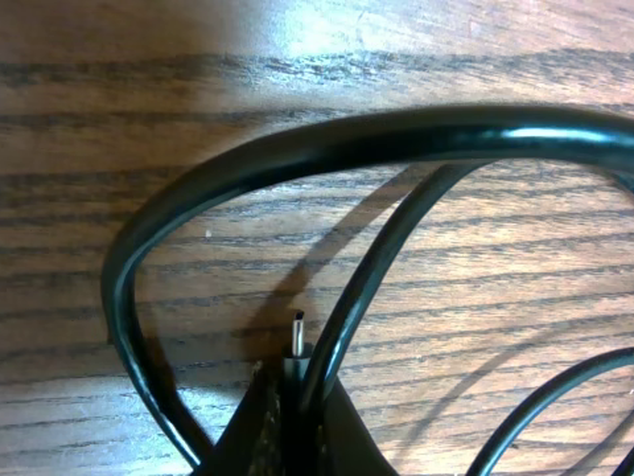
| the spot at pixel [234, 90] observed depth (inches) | 3 |
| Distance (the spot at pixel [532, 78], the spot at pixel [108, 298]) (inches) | 4 |
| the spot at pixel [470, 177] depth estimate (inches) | 4 |
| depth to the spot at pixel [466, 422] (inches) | 5 |
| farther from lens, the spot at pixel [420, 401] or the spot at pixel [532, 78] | spot at pixel [420, 401] |
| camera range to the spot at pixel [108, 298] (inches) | 3 |
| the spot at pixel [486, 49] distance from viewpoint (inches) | 3 |
